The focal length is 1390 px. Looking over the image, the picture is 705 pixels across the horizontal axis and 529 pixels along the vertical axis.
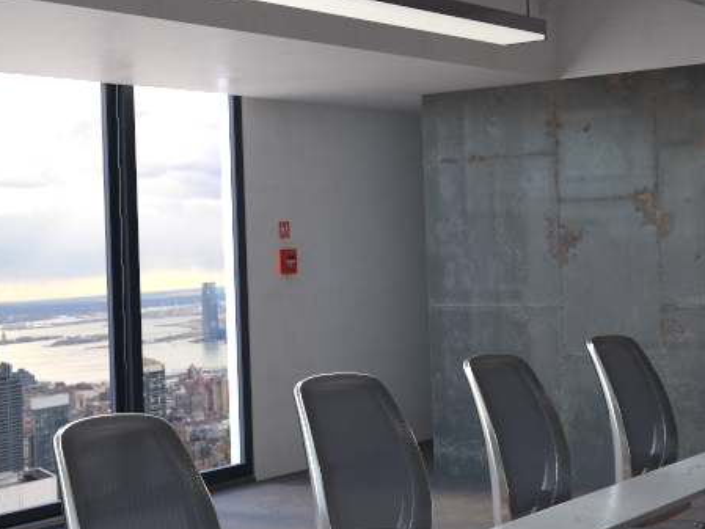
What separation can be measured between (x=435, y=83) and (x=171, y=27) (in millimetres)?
3066

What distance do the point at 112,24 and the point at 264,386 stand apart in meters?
3.98

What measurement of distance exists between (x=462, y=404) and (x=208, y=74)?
2.95m

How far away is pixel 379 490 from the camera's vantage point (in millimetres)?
4216

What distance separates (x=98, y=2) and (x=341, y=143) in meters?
4.77

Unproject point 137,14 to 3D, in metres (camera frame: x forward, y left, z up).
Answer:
(5.69, 0.89, 1.04)

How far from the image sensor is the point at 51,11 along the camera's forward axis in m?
5.50

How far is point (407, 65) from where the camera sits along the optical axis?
780 centimetres

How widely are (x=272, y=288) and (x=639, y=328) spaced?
7.91 feet

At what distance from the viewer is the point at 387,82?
861 centimetres

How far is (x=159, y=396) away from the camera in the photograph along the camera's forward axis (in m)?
8.56

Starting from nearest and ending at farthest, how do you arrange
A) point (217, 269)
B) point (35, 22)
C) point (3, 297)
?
point (35, 22) < point (3, 297) < point (217, 269)

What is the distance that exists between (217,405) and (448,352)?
1.59 meters

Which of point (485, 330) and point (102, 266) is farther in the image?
point (485, 330)

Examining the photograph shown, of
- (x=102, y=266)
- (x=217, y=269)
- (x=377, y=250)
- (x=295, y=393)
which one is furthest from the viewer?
(x=377, y=250)

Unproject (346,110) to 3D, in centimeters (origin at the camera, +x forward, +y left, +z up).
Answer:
(1023, 5, 113)

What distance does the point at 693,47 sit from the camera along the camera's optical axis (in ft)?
27.6

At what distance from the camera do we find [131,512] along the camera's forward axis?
3.25m

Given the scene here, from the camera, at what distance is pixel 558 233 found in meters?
8.93

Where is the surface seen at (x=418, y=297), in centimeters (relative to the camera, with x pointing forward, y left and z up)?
(1100, -50, -25)

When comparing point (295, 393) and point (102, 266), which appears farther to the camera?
point (102, 266)

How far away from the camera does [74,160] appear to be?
26.5 ft
